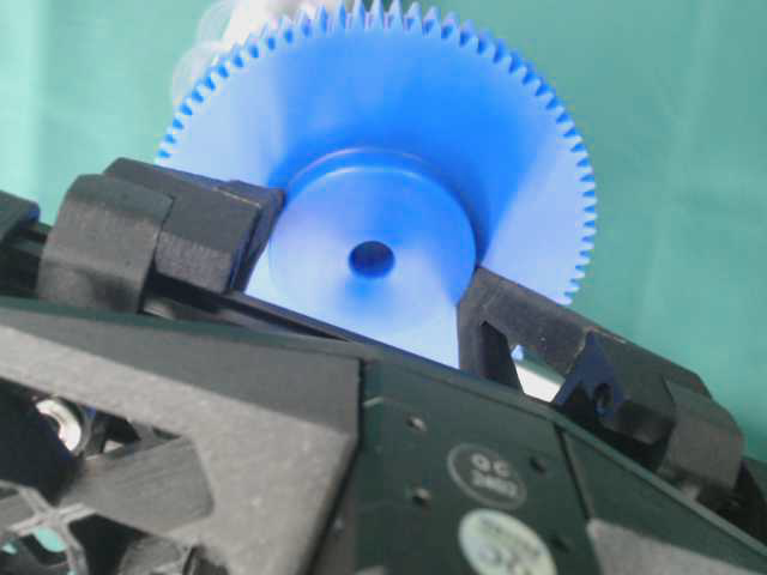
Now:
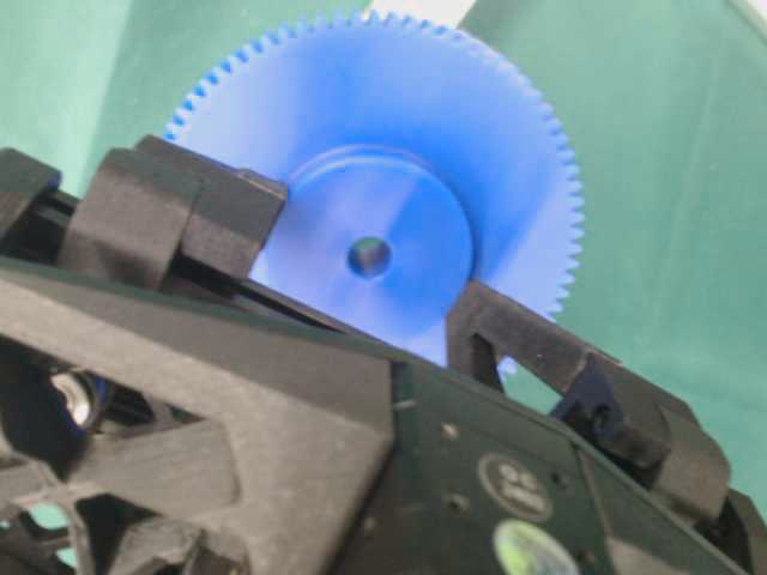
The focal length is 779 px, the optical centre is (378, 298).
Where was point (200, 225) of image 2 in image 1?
moved
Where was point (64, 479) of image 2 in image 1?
moved
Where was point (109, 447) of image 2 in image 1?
moved
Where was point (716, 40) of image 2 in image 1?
out of view
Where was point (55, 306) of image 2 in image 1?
moved
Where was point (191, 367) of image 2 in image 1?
moved
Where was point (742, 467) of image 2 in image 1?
[633, 314]
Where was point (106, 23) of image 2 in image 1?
out of view
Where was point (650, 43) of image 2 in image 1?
out of view
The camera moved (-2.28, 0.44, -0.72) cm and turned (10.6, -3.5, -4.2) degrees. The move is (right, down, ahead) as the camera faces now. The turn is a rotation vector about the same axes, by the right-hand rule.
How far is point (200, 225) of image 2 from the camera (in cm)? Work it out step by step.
Match in image 1: it moved, so can't triangulate
Depth ~ 12.6 cm
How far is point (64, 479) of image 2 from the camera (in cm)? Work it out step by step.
Match in image 1: it moved, so can't triangulate
Depth ~ 9.6 cm
